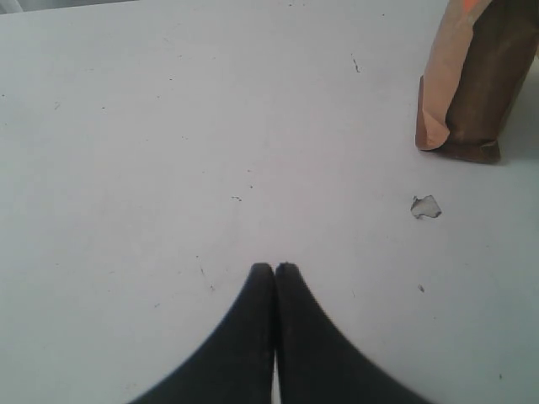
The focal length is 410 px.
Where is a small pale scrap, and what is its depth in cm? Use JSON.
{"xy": [425, 206], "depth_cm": 29.6}
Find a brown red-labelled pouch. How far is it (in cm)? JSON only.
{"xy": [472, 84], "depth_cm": 28.8}
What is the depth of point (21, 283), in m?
0.273
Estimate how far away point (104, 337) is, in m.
0.240
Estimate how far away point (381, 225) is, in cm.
28.6
